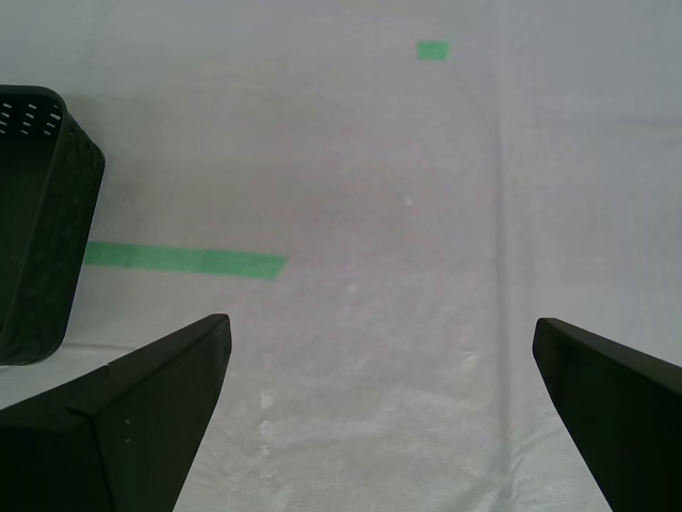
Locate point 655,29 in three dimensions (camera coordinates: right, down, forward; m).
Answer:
(0.281, -0.209, 0.373)

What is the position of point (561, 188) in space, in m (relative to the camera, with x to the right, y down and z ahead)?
(0.171, -0.056, 0.328)

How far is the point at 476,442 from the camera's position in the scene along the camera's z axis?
10.84 inches

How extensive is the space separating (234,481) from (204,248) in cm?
16.5

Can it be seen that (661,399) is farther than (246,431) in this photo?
No

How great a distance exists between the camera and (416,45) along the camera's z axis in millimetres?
369

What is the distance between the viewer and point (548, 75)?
1.179ft

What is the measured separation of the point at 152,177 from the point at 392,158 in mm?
195

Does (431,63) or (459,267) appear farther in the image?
(431,63)

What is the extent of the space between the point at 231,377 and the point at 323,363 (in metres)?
0.07

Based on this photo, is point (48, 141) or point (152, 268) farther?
point (48, 141)

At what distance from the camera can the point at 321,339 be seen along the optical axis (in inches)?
11.61

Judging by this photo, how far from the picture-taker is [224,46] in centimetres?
37.0

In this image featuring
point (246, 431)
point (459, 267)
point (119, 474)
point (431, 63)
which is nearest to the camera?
point (119, 474)

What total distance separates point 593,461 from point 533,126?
0.32 meters

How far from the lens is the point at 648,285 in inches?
12.03

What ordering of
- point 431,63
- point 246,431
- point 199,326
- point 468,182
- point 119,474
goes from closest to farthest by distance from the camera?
point 119,474 < point 199,326 < point 246,431 < point 468,182 < point 431,63

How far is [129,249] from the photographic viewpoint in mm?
315

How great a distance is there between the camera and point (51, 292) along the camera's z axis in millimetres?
277

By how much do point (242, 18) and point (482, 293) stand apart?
1.066 ft

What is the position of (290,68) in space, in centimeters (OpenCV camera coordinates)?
(-5.1, -16.7, 36.2)

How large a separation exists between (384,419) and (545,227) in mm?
189

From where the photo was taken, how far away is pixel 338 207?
32.4 centimetres
